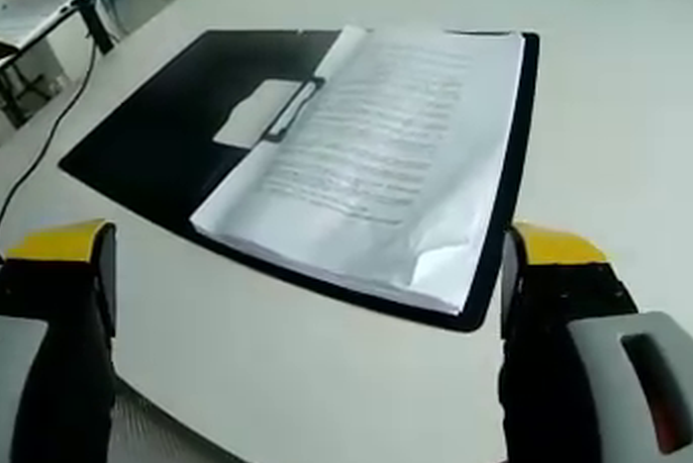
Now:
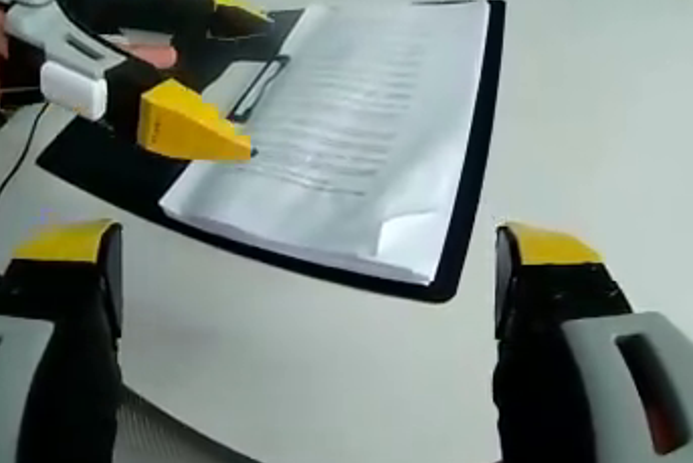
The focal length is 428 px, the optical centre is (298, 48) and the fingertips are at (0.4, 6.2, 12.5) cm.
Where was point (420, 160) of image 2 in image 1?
[455, 191]
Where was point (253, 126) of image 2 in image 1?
[287, 147]
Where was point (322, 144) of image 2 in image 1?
[357, 170]
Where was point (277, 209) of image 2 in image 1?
[311, 233]
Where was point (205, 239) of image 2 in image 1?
[236, 258]
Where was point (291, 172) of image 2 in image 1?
[326, 197]
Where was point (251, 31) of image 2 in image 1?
[285, 49]
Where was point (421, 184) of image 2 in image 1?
[455, 216]
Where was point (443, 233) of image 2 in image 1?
[474, 264]
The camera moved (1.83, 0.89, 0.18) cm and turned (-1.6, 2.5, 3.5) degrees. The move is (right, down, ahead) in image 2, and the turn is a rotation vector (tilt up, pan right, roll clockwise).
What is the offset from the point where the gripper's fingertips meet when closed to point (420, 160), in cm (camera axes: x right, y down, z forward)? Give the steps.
Same point in image 1: (455, 191)
Lens distortion: too large to triangulate
Depth ~ 26.9 cm
Right of the camera ~ 8.1 cm
Down from the camera ~ 7.4 cm
Offset = (right, down, depth) - fingertips = (8.1, 7.4, 26.9) - (0.4, 6.2, 12.5) = (7.7, 1.2, 14.4) cm
Would closing now pinch that exact spot? no
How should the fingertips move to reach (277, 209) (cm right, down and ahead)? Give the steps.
Same point in image 1: (311, 233)
Lens distortion: too large to triangulate
Depth ~ 27.6 cm
Right of the camera ~ -1.4 cm
Down from the camera ~ 11.0 cm
Offset = (right, down, depth) - fingertips = (-1.4, 11.0, 27.6) - (0.4, 6.2, 12.5) = (-1.8, 4.8, 15.1) cm
Would closing now pinch that exact spot? no
